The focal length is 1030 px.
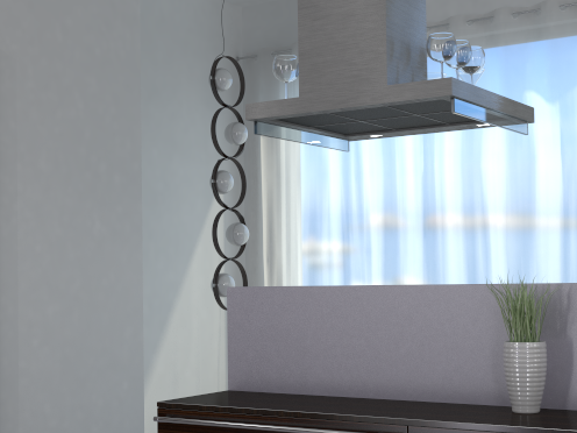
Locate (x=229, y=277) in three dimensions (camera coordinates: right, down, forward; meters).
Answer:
(-0.39, 0.40, 6.75)

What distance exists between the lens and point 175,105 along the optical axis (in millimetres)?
7498

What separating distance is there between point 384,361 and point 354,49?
4.18 feet

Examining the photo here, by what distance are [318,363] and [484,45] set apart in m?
3.58

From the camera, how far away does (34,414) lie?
5090mm

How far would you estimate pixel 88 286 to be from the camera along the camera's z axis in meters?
5.46

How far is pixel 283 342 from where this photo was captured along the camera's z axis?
4.30 metres

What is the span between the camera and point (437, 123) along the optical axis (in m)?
4.81

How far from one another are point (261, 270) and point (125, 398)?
97.6 inches

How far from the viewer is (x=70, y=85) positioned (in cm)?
542

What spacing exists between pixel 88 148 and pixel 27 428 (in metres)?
1.50

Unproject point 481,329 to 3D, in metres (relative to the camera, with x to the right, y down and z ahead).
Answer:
(0.71, 0.42, 3.82)

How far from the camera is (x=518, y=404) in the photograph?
3.55 metres

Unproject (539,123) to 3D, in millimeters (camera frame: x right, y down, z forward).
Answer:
(1649, -607, 6816)

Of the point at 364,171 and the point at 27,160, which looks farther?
the point at 364,171

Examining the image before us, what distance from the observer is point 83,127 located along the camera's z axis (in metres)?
5.48

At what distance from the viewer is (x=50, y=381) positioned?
5192 mm

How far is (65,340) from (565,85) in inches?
141

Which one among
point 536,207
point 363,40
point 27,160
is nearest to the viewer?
point 363,40

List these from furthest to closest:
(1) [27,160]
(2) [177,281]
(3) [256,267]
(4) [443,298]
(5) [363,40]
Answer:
(3) [256,267]
(2) [177,281]
(1) [27,160]
(5) [363,40]
(4) [443,298]

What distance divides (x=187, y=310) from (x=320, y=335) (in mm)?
3420

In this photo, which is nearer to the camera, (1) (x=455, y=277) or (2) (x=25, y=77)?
(2) (x=25, y=77)

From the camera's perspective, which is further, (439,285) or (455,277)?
(455,277)
